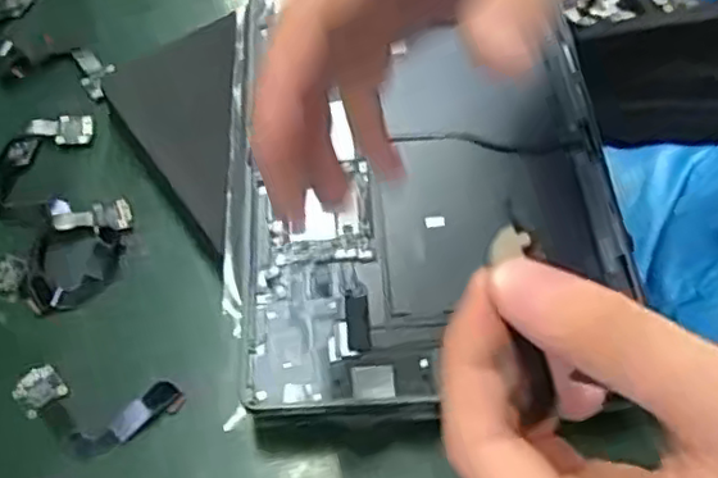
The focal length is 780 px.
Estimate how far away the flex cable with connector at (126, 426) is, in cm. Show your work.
Opposite edges: (13, 389), (177, 411)
True span ≈ 7.3 cm
Span in pixels = √((177 − 13)² + (411 − 389)²) = 165 px
Distance = focal length × true span / span in pixels = 780 × 7.3 / 165 = 34.5 cm
